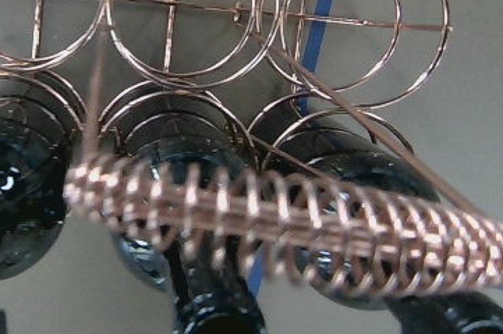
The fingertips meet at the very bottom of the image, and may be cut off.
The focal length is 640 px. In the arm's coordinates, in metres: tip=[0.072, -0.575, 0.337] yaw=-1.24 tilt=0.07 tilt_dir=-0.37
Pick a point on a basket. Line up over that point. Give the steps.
Basket: at (177, 2)
Going straight down, the gripper lands at: (152, 147)
Gap right in the image ≈ 0.018 m
Gap up in the image ≈ 0.103 m
Image right, in the arm's axes = (cos(yaw), sin(yaw)) = (cos(-1.24), sin(-1.24)) = (0.325, -0.946)
Image up, in the arm's axes = (-sin(yaw), cos(yaw)) = (0.946, 0.325)
Move = gap right * image right + gap up * image up = 0.018 * (0.325, -0.946) + 0.103 * (0.946, 0.325) = (0.103, 0.016) m
New position = tip + move = (0.072, -0.575) + (0.103, 0.016) = (0.175, -0.559) m
Distance to move = sqrt(0.103^2 + 0.016^2) = 0.104 m
Lined up before the move (within 0.02 m)? 0.104 >= 0.02, so no
